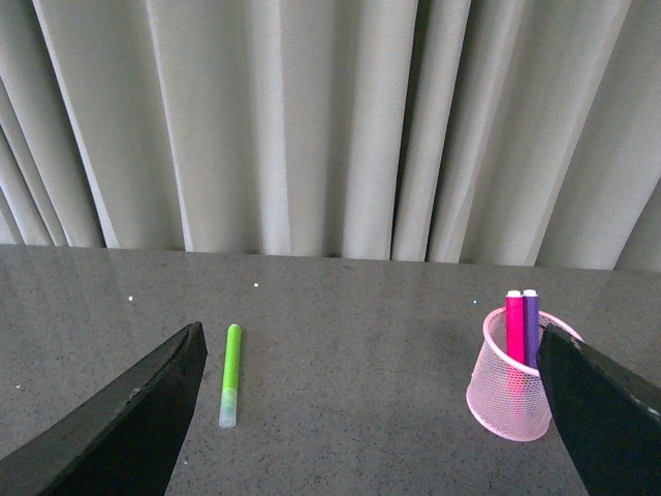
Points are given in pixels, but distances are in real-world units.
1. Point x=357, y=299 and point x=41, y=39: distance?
Point x=357, y=299 and point x=41, y=39 are 51.9 cm apart.
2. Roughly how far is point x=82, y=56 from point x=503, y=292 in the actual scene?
A string stretched from point x=82, y=56 to point x=503, y=292 would measure 64.6 cm.
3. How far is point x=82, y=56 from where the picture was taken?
In camera coordinates, point x=82, y=56 has a depth of 50.1 cm.
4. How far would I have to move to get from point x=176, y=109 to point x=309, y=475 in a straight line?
The vector from point x=176, y=109 to point x=309, y=475 has a length of 45.7 cm.
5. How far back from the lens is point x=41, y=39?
From where the picture was taken, point x=41, y=39 is about 50.6 cm away.
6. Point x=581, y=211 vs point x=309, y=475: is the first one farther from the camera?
Yes.
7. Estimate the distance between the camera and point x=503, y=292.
The image puts point x=503, y=292 at a depth of 61.0 cm.
